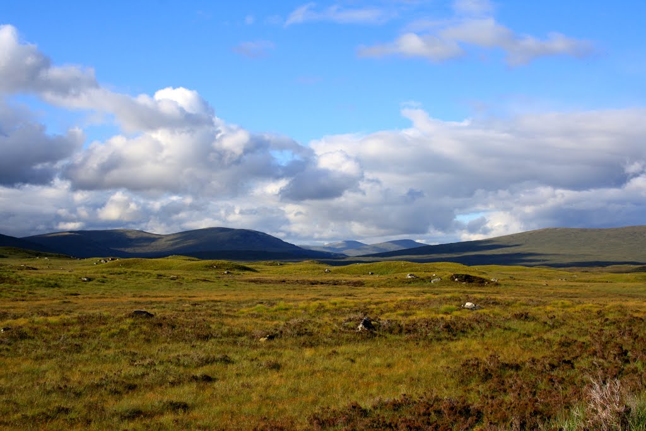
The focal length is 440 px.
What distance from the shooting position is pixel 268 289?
231 feet

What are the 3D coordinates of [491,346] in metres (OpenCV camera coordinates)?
(7.92, 6.18, 20.88)

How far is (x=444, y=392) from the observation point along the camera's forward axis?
14227 mm

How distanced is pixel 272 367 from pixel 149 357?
19.6 feet

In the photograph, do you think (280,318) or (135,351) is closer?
(135,351)

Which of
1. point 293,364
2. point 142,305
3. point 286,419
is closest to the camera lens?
point 286,419

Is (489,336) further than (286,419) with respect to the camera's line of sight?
Yes

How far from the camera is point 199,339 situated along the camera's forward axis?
23922 millimetres

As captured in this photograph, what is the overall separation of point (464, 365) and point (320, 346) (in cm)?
770

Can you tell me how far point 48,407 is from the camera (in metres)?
13.5

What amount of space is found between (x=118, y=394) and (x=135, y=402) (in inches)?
56.0

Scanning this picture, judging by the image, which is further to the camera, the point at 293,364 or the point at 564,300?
the point at 564,300

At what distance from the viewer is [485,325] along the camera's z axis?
25.6 m

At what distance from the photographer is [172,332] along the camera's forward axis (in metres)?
25.3

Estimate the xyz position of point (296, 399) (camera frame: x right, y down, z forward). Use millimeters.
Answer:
(-857, 5886, 14164)

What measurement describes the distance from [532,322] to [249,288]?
54.1 metres

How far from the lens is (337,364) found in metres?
18.4

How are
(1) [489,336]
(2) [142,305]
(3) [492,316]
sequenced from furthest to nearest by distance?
1. (2) [142,305]
2. (3) [492,316]
3. (1) [489,336]

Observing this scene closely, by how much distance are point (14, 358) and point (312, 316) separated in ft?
57.6

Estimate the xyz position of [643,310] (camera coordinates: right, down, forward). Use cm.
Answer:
(2300, 684, 3184)

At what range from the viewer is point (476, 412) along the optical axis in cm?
1227

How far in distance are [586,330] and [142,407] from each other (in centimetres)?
2169

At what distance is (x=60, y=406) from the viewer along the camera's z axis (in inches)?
533
